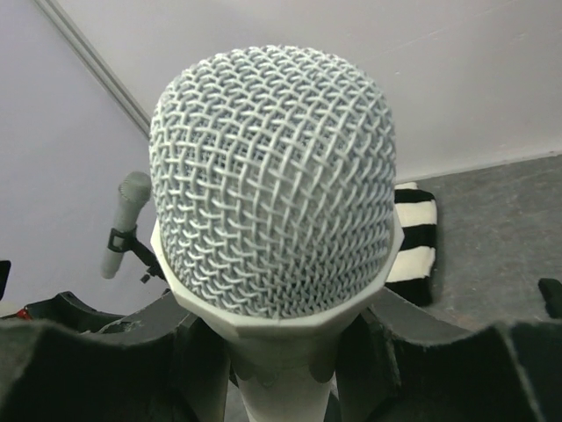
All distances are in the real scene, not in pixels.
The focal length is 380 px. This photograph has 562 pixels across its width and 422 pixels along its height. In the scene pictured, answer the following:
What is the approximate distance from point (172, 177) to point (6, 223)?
2.612 feet

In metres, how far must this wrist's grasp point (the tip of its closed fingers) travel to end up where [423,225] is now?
0.48

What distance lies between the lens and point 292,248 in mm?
65

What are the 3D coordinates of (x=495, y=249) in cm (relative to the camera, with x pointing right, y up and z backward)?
(28.9, -5.2, -50.4)

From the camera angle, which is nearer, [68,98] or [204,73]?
[204,73]

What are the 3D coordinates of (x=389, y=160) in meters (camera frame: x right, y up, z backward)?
(0.020, 0.009, -0.070)

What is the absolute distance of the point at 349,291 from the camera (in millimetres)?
72

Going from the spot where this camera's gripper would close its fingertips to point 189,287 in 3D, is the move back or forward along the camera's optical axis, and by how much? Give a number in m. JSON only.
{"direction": "back", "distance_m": 0.077}

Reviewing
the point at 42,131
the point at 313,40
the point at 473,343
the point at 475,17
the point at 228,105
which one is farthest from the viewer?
the point at 42,131

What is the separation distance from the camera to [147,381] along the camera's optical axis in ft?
0.17

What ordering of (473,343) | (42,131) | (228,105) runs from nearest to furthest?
(473,343), (228,105), (42,131)

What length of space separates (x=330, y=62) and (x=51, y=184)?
2.757 feet

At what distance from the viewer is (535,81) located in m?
0.55

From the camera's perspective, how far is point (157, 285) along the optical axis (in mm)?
921

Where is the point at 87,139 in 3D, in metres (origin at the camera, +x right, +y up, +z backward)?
(-0.423, 0.156, -0.832)

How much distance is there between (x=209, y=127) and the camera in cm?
6.3

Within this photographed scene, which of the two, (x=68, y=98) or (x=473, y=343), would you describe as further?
(x=68, y=98)

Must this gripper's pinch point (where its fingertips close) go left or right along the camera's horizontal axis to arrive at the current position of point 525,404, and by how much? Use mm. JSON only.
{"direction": "right", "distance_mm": 20}

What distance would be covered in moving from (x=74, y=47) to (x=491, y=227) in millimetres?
888

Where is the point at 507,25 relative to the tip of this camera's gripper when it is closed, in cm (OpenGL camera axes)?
(31.3, 27.2, -36.6)

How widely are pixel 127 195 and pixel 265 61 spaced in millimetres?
551

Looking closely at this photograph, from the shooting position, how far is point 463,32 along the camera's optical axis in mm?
543

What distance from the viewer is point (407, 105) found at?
653 millimetres

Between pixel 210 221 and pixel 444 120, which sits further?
pixel 444 120

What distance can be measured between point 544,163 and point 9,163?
0.92 metres

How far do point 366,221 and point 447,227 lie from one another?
22.20 inches

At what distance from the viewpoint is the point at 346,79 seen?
0.220 feet
